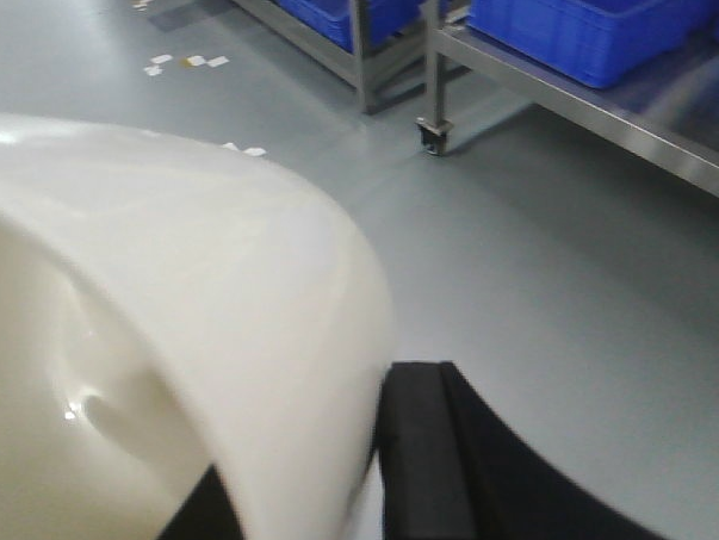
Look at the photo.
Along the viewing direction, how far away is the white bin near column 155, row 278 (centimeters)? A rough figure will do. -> ~10 cm.
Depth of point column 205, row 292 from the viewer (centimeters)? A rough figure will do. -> ~10 cm.
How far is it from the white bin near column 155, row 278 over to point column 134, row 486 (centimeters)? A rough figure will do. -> ~12 cm.
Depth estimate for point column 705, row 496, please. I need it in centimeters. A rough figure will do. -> ~103 cm.
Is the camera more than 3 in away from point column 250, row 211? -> Yes.
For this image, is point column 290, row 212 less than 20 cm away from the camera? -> Yes.
